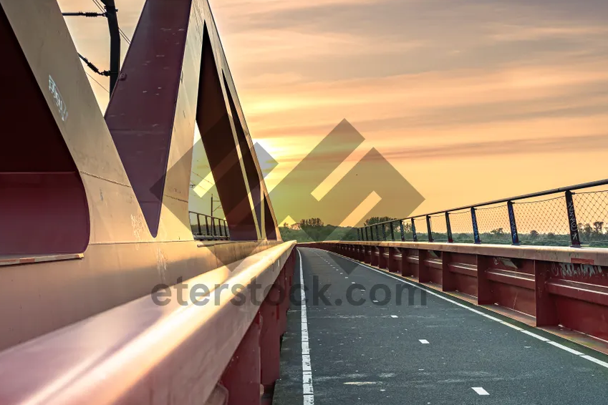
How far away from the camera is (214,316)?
70.5 inches

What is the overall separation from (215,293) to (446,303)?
41.6 ft

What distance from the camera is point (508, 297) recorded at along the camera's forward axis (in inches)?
507

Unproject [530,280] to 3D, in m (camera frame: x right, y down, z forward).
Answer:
(3.77, 1.30, 11.49)

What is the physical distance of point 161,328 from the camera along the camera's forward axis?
135 cm

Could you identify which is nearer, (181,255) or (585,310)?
(181,255)

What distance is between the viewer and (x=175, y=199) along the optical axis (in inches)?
281

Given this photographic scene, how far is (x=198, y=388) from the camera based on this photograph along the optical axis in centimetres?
149

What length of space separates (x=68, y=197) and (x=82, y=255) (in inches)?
25.0

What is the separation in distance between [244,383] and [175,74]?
187 inches

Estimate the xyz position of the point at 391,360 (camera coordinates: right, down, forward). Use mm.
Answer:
(1082, 1961, 8503)

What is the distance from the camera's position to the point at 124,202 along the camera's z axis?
5.01 metres

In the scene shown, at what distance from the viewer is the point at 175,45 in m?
7.56

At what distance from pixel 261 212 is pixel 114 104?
18.4 metres

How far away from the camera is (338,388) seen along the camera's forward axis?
23.6 ft

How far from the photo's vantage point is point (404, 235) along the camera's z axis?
83.4ft

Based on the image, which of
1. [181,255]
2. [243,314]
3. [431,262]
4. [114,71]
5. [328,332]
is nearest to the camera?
[243,314]

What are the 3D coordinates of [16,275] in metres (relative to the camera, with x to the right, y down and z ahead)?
(-1.18, 0.30, 2.77)

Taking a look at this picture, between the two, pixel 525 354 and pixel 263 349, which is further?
pixel 525 354

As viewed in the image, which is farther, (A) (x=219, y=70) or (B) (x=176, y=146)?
(A) (x=219, y=70)

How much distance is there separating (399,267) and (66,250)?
835 inches

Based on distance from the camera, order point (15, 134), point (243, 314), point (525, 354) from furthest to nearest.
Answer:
point (525, 354) > point (15, 134) > point (243, 314)

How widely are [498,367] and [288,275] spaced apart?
19.2ft
